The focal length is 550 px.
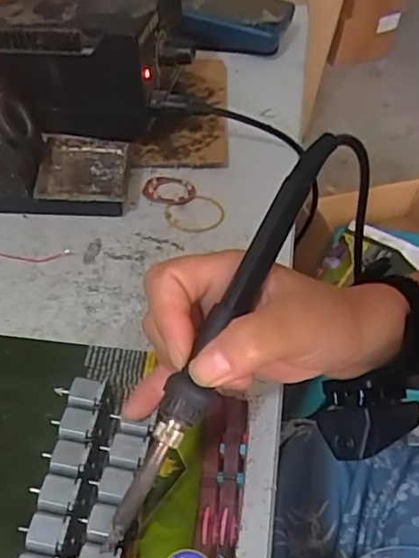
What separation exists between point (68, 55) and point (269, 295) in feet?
0.912

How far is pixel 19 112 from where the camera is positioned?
40.2 cm

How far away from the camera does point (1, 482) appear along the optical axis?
0.884ft

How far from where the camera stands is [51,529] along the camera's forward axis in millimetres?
238

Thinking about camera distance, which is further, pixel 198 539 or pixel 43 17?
pixel 43 17

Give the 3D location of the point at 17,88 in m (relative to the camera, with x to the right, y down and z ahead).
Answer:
(-0.151, -0.146, 0.440)

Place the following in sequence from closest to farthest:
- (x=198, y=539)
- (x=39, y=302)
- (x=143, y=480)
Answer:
(x=143, y=480) → (x=198, y=539) → (x=39, y=302)

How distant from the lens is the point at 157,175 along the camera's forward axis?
45.3 centimetres

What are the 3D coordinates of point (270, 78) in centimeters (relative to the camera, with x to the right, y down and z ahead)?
(5.4, -18.5, 56.8)

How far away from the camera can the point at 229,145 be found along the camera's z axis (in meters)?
0.486

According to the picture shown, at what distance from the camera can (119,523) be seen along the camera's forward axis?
0.228 m

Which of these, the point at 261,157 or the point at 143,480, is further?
the point at 261,157

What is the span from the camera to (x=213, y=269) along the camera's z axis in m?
0.255

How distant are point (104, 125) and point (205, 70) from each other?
0.139m

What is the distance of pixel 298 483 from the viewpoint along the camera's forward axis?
1.513 feet

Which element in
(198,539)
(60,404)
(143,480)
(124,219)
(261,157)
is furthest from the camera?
(261,157)

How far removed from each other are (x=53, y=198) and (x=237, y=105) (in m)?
0.204

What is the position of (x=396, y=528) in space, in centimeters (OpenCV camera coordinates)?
(12.6, 17.0, 37.3)

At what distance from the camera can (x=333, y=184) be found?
1.677 metres

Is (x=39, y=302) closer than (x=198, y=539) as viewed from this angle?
No

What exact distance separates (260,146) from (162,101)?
0.310ft

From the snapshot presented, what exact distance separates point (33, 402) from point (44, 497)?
0.067 meters

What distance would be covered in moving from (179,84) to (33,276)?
0.847 feet
